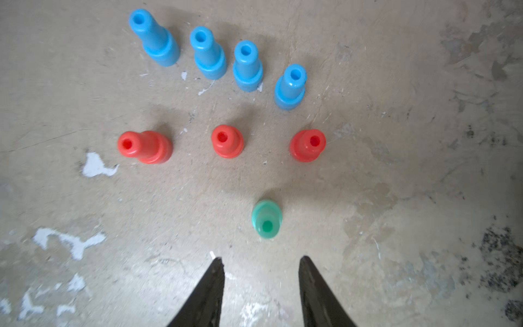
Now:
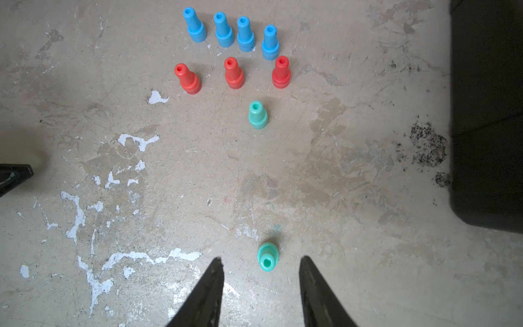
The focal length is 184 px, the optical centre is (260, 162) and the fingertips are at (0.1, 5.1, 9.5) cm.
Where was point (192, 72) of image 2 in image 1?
[154, 135]
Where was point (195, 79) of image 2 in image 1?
[161, 145]
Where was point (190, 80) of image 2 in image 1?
[152, 151]
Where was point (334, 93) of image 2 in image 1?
[381, 175]
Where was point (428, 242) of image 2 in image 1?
out of view
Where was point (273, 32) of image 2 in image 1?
[300, 80]
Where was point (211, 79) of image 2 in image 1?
[189, 137]
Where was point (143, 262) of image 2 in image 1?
out of view
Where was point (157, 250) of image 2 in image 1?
out of view
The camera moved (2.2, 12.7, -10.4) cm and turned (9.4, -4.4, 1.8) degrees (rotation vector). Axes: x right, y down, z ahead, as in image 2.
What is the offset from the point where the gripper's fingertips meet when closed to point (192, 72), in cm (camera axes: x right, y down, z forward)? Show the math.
In image 1: (154, 135)
Lens distortion: small
With the camera's turn undone = (154, 135) rotated by (-9.4, 4.4, -1.8) degrees = (173, 169)
Shift in y = 169 − 72 = 97 px
Pixels from centre = 169 − 162 = 7 px
Depth = (focal length × move down − pixels from centre × move ahead) ÷ shift = (184 × 12.7 − 7 × (-10.4)) ÷ 97 = (2336.8 − (-72.8)) ÷ 97 = 2409.6 ÷ 97 = 24.8 cm
Right of the camera ≈ -9.2 cm
Down from the camera ≈ -11.3 cm
Offset = (right, down, depth) − fingertips = (-9.2, -11.3, 24.8) − (0.1, 5.1, 9.5) = (-9.3, -16.4, 15.3) cm
If I closed now, would that point be between the fingertips? no
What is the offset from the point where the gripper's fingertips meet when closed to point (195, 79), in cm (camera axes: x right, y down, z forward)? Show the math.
In image 1: (161, 145)
Lens distortion: small
With the camera's turn undone = (161, 145) rotated by (-9.4, 4.4, -1.8) degrees = (179, 178)
Shift in y = 178 − 79 = 99 px
Pixels from centre = 178 − 162 = 16 px
Depth = (focal length × move down − pixels from centre × move ahead) ÷ shift = (184 × 12.7 − 16 × (-10.4)) ÷ 99 = (2336.8 − (-166.4)) ÷ 99 = 2503.2 ÷ 99 = 25.3 cm
Right of the camera ≈ -8.9 cm
Down from the camera ≈ -10.7 cm
Offset = (right, down, depth) − fingertips = (-8.9, -10.7, 25.3) − (0.1, 5.1, 9.5) = (-9.0, -15.8, 15.8) cm
If I closed now, would that point be between the fingertips? no
